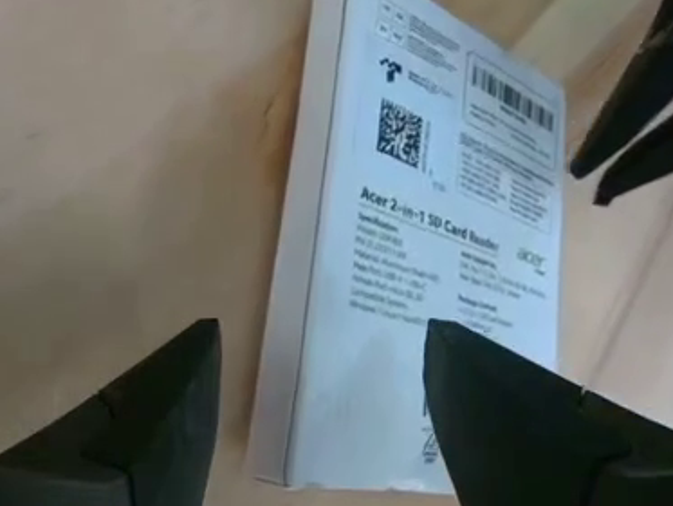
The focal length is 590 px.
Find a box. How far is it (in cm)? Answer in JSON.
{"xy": [419, 241], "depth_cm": 13.3}
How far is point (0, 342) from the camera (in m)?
0.10
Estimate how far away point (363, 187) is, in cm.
12.5
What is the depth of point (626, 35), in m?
0.24
